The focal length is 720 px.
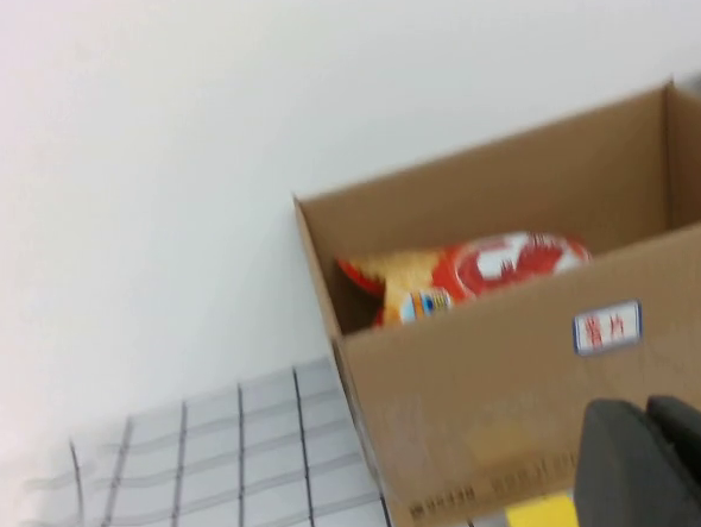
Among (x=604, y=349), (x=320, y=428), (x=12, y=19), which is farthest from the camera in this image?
(x=320, y=428)

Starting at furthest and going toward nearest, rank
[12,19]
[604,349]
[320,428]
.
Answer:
[320,428], [12,19], [604,349]

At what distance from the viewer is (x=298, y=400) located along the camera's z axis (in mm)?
622

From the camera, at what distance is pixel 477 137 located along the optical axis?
1.909ft

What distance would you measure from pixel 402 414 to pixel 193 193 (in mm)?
269

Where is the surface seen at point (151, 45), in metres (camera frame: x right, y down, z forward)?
(-0.141, -0.155, 0.516)

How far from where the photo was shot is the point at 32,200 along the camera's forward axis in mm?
552

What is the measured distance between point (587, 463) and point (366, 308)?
0.49 meters

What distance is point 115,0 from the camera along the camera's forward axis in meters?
0.50

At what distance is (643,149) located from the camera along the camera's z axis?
1.889 ft

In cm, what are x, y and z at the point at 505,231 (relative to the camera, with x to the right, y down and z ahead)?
(12.7, -2.6, 58.7)

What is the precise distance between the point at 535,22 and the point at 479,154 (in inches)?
4.17

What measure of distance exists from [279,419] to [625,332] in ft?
1.01

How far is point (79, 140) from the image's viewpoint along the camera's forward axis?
53.7 cm

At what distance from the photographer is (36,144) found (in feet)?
1.75

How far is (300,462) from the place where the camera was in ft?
1.81

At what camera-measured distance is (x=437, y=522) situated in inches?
17.79

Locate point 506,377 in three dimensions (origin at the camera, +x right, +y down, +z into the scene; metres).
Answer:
(0.087, 0.064, 0.401)

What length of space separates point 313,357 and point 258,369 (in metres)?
0.05

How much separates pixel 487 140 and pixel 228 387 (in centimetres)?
32.0

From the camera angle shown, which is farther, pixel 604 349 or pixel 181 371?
pixel 181 371

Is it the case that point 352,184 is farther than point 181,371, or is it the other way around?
point 181,371

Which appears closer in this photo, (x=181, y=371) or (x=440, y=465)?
(x=440, y=465)
